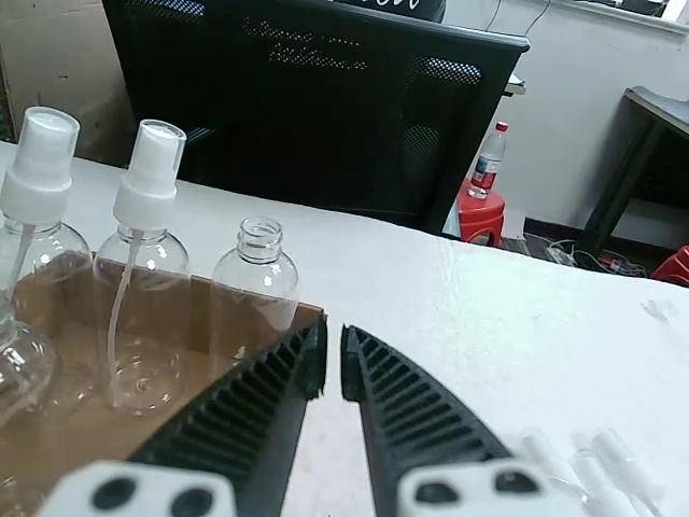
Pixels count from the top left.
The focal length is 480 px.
**Could you work out the distance between the spot at pixel <570, 277> and the spot at pixel <634, 217> in inches? Leave out the unit.**
76.4

**The spot at pixel <596, 287> nearer to the lens than the spot at pixel <628, 163>? (yes/no)**
Yes

**Depth reading at the spot at pixel <636, 489> in inches? Leave out the unit.**
10.4

**Less than 47 in from the camera: is that where the spot at pixel <634, 217> is? (yes/no)**
No

**I'd like the distance from the camera to the spot at pixel <570, 277>. [inches] Leave out the unit.**
17.5

**From where this photo was taken, how far away is the spot at pixel <391, 85> in inches? Leave out the unit.**
20.2

**Checking: how far is the spot at pixel <433, 289> from my camera right now in inches? Leave out the unit.**
15.3

**If I drew a straight line from the spot at pixel <628, 163> to the spot at pixel <433, 289>, how long would it be in inches? Leave out the unit.**
71.6

